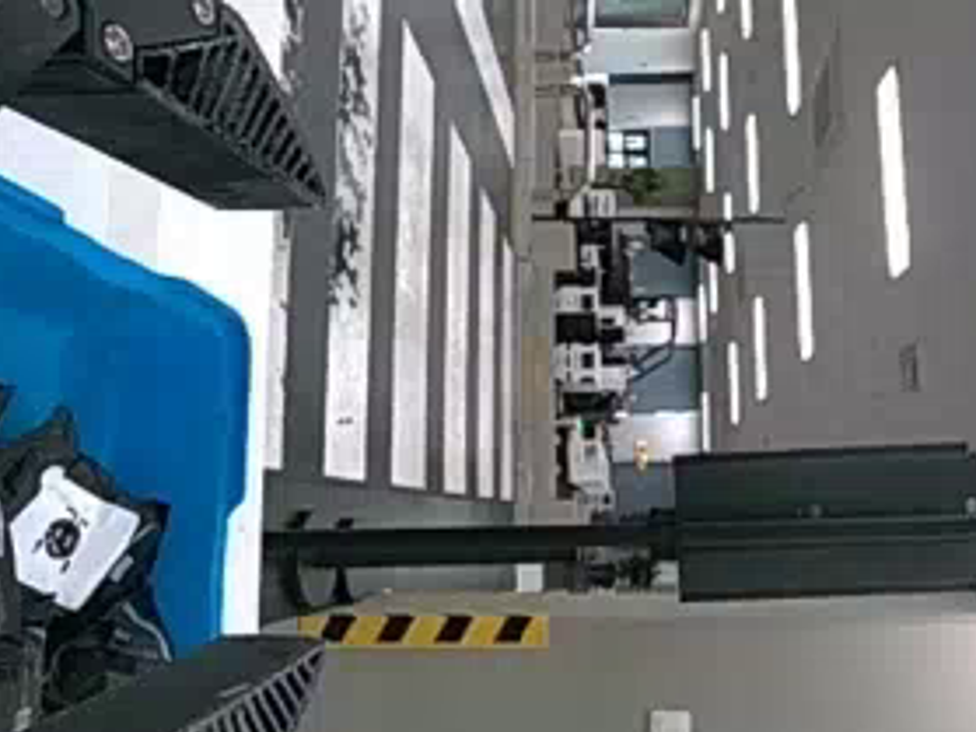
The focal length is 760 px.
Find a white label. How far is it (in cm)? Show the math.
Location: (75, 534)
Opposite edges: (21, 514), (111, 568)
Size in pixels = √((111 − 21)² + (568 − 514)²) = 105 px
Physical size ≈ 5.6 cm
Distance = focal length × physical size / size in pixels = 760 × 5.6 / 105 = 40.5 cm
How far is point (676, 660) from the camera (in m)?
2.350
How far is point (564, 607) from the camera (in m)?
2.632
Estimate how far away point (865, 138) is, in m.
5.154
